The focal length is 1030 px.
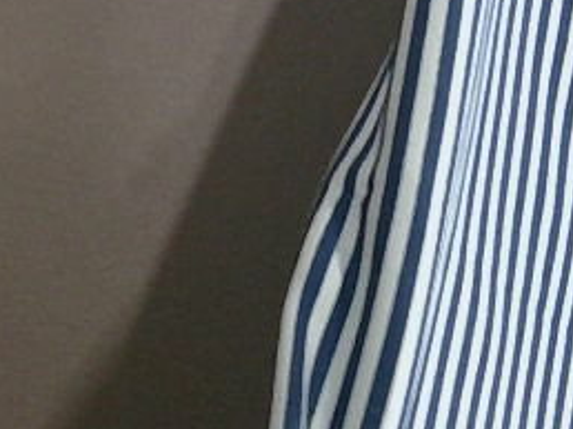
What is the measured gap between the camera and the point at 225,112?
22.8cm

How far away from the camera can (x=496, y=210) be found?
0.234 meters

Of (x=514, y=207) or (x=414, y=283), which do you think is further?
(x=514, y=207)

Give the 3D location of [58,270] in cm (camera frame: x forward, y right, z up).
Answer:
(21.5, -4.8, -1.2)

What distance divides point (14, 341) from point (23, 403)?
1.3cm

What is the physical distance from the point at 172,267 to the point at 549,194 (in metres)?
0.087

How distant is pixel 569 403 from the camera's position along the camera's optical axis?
0.238m

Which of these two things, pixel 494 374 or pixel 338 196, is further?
pixel 494 374

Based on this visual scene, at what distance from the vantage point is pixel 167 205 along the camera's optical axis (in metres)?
0.223

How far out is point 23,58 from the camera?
214 millimetres

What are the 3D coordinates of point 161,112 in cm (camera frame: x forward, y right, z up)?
(22.3, -2.7, 2.2)

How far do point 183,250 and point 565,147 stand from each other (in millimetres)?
90

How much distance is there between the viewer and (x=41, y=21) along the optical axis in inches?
8.49

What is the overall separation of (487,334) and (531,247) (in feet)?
0.073

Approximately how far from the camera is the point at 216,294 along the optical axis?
226 mm

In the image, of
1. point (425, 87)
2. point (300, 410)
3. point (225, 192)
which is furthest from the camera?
point (225, 192)

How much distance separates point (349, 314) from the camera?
18.9 centimetres

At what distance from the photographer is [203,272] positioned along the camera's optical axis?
0.225 meters

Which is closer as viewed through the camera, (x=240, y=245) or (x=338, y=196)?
(x=338, y=196)

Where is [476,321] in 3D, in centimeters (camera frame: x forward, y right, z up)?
(23.0, 4.1, -2.3)

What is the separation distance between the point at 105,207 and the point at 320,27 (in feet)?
0.210

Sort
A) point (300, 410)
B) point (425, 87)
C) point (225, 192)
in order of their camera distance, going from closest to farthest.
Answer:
point (300, 410) → point (425, 87) → point (225, 192)

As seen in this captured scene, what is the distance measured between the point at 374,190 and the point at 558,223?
0.200 feet
